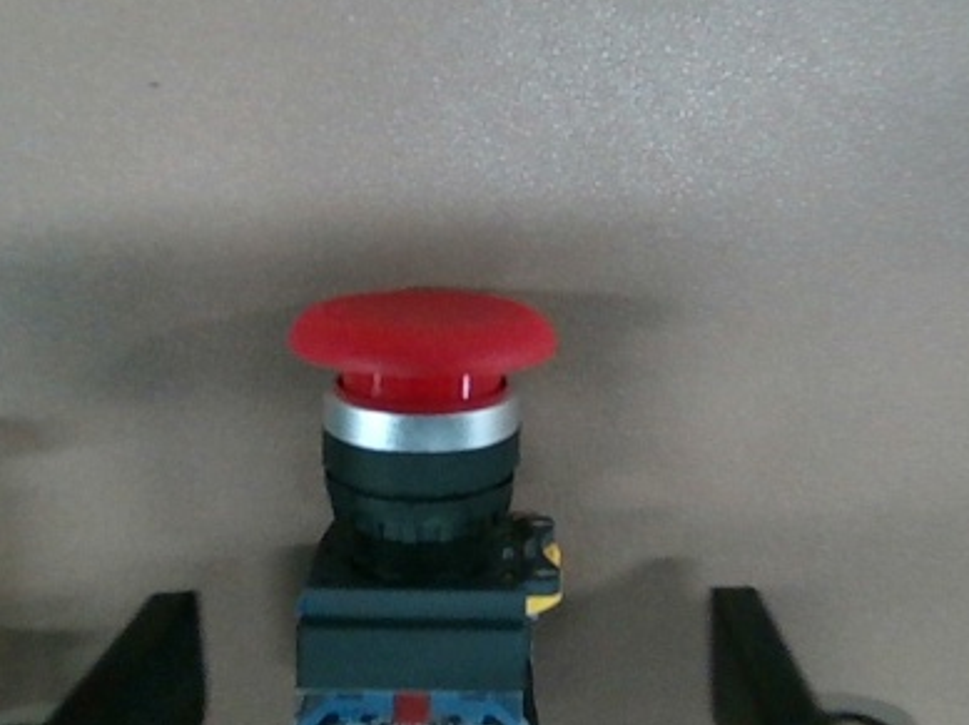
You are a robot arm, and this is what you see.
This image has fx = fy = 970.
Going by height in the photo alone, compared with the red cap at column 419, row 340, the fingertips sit lower.
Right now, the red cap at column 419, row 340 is 5.4 cm from the gripper tips.
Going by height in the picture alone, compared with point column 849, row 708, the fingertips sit higher.
